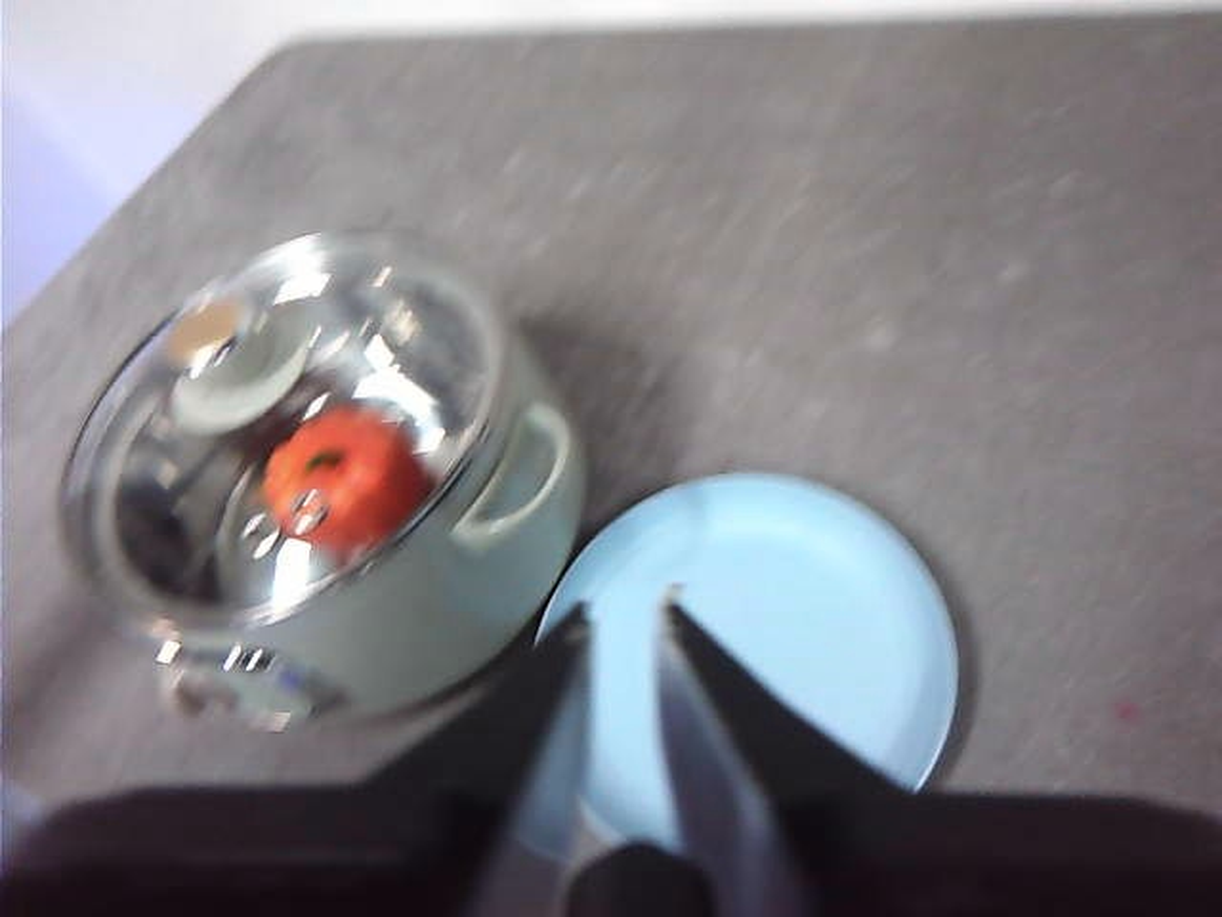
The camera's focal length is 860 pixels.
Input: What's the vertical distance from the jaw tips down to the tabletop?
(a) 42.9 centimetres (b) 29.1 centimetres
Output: b
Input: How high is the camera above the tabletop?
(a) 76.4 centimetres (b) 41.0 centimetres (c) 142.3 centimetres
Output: b
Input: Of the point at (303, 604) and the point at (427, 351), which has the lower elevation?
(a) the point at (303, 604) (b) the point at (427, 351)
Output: b
